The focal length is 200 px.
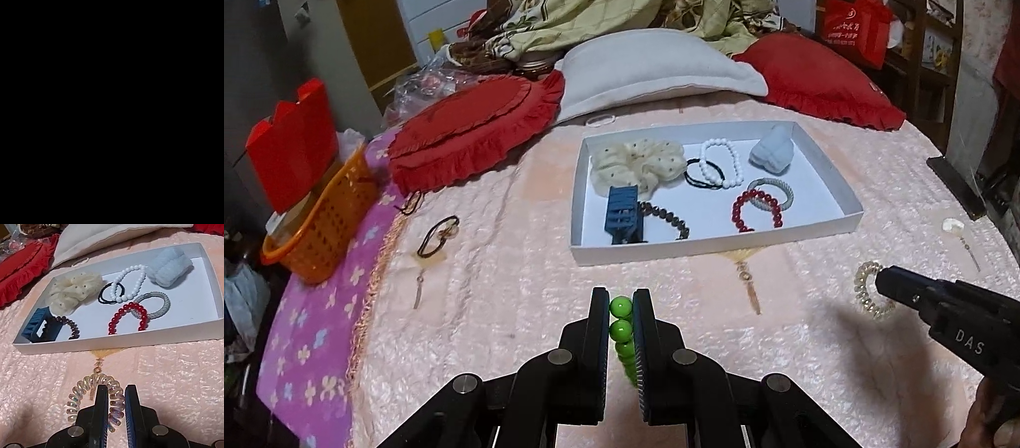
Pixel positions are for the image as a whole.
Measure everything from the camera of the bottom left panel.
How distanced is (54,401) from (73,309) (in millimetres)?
180

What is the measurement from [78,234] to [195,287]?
364 mm

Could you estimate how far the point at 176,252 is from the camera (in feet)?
0.97

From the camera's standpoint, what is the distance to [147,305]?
30.5 cm

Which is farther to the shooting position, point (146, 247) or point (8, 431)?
point (146, 247)

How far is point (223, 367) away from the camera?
0.19m

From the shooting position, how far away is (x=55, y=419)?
9.20 inches

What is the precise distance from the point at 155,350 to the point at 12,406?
0.23 m

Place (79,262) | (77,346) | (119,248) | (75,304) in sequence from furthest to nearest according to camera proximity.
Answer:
(79,262)
(119,248)
(75,304)
(77,346)

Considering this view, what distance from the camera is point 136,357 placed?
25.1 centimetres

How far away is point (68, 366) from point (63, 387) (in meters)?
0.04

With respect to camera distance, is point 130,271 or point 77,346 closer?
point 77,346

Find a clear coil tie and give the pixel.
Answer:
(116, 401)

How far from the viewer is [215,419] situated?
16.4cm

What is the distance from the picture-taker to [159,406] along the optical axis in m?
0.20

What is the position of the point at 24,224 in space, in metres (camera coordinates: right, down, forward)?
(-0.500, -0.646, 0.961)

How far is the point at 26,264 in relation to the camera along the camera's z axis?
527mm

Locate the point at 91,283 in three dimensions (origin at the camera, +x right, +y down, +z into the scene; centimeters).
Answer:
(-3.8, -9.8, 36.4)
